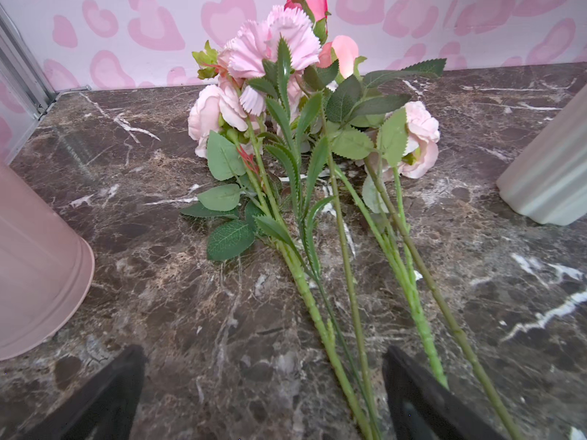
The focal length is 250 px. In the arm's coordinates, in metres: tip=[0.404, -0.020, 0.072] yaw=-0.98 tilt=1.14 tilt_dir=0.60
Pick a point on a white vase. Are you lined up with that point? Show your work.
White vase: pixel (549, 175)
Going straight down, the gripper lands at: (263, 383)
Offset right in the image ~ 0.216 m
Offset up in the image ~ 0.121 m
Image right, in the arm's axes = (cos(yaw), sin(yaw)) = (cos(-0.98), sin(-0.98)) = (0.557, -0.830)
Image up, in the arm's axes = (-sin(yaw), cos(yaw)) = (0.830, 0.557)
Move = offset right * image right + offset up * image up = 0.216 * (0.557, -0.830) + 0.121 * (0.830, 0.557) = (0.221, -0.112) m
Target = tip + move = (0.404, -0.020) + (0.221, -0.112) = (0.625, -0.132) m
Distance to move = sqrt(0.221**2 + (-0.112)**2) = 0.248 m
Lined up (within 0.02 m)? 0.248 >= 0.02, so no
